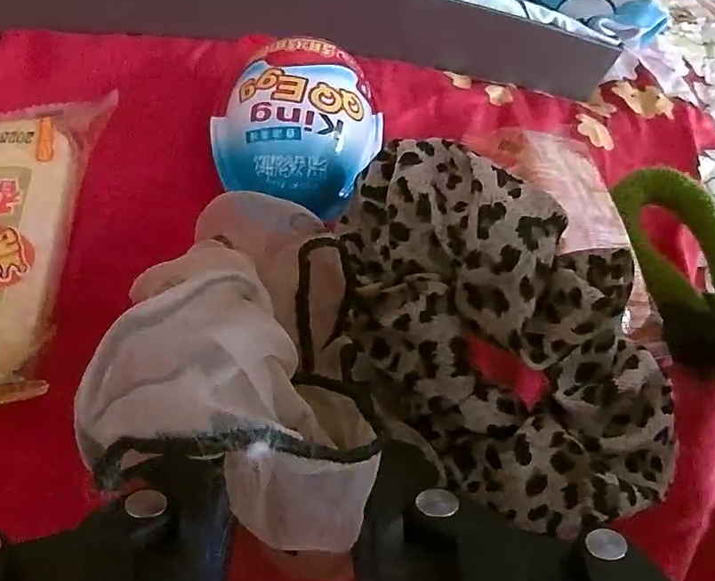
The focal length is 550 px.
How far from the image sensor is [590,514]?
111 mm

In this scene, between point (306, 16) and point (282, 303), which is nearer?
point (282, 303)

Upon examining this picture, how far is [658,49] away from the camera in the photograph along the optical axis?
32.6 centimetres

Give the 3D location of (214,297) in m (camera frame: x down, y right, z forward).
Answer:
(0.001, -0.026, 0.098)

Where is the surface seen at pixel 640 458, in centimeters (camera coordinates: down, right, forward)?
(4.1, 6.9, 11.6)

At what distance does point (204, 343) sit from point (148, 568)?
0.04 meters

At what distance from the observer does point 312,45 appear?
153 mm

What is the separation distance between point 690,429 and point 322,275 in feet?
0.46

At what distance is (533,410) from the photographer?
0.12 metres

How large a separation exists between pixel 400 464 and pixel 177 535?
4.0cm

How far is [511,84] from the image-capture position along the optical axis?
247 mm

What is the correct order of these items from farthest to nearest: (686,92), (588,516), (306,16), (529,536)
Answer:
(686,92)
(306,16)
(588,516)
(529,536)

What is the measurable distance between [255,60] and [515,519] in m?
0.14

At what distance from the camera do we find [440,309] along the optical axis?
0.12 metres

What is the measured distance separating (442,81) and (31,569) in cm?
22.5

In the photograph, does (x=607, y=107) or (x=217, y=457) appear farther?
(x=607, y=107)

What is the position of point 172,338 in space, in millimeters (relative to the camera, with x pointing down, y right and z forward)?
(9, -32, 91)

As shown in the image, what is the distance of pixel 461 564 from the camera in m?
0.07

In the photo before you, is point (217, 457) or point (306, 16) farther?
point (306, 16)

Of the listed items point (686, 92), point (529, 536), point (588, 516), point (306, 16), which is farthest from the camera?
point (686, 92)

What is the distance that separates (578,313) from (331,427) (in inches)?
2.27

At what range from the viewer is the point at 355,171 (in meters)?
0.15

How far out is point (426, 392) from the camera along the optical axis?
0.12 m
